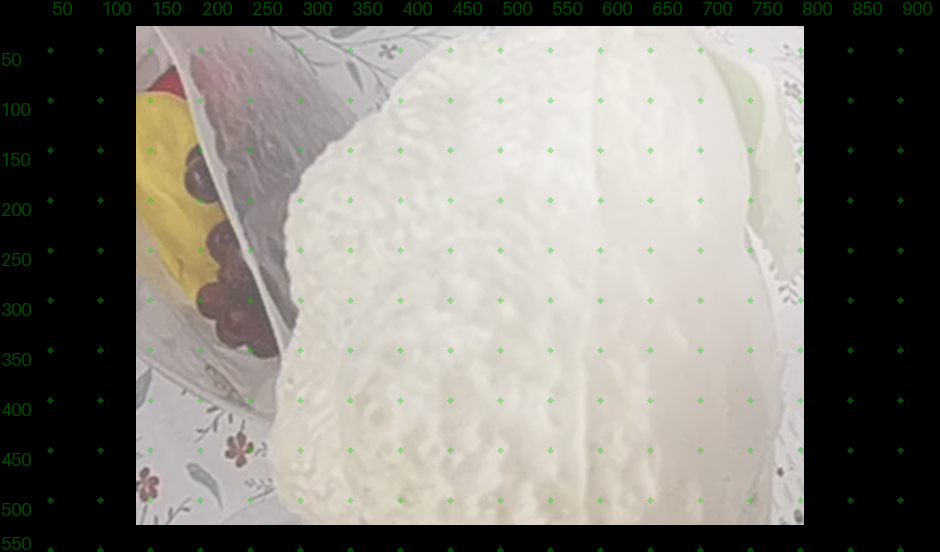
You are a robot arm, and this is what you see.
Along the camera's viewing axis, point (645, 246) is 2.4 inches out.
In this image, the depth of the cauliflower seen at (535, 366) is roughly 2.2 inches.
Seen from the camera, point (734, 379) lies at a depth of 2.6 inches.
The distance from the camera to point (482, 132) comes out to 2.7 inches.
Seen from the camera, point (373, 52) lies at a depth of 18.9 inches.
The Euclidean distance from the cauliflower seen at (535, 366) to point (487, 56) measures 1.5 inches.
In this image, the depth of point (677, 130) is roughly 2.6 inches.
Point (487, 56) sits 3.1 inches from the camera.
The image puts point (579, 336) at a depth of 2.2 inches.
